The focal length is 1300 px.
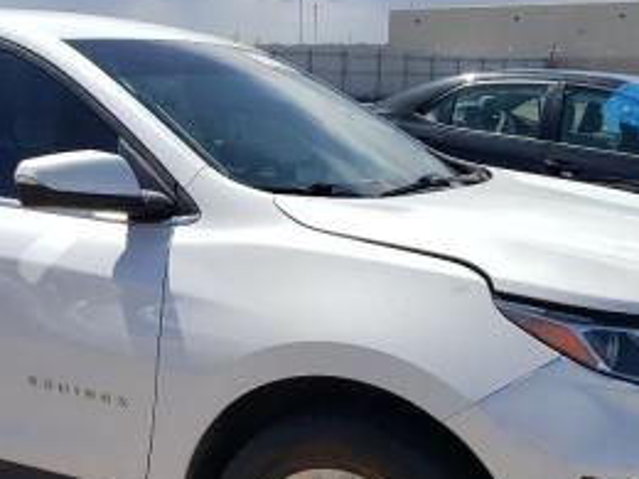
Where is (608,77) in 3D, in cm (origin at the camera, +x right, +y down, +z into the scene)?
(196, -109, 943)

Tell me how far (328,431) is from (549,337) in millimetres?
595

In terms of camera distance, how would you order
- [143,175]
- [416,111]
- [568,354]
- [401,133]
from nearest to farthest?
[568,354]
[143,175]
[401,133]
[416,111]

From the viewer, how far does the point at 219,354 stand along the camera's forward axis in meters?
3.41

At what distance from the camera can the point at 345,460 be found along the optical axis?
3278 millimetres

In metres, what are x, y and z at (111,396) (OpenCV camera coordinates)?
(-0.58, 0.44, 3.58)

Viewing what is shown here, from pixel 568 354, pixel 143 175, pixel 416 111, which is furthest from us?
pixel 416 111

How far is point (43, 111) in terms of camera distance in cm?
394

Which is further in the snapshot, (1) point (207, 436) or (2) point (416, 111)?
(2) point (416, 111)

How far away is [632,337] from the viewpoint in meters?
3.15

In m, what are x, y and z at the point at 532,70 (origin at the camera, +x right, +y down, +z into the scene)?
(1.50, -1.20, 9.77)

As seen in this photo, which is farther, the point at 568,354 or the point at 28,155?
the point at 28,155

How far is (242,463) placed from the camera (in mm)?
3439

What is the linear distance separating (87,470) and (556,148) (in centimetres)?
603

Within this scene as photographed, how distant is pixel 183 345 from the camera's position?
3466 mm

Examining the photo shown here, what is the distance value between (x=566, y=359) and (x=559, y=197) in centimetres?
128

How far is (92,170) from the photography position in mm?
3482

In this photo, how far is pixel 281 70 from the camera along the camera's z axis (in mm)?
4728

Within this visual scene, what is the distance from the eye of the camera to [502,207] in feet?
12.8

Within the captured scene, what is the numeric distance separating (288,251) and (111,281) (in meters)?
0.52

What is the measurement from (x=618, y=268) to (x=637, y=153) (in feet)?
19.3

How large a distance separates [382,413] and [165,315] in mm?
642

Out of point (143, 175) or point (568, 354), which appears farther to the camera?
point (143, 175)
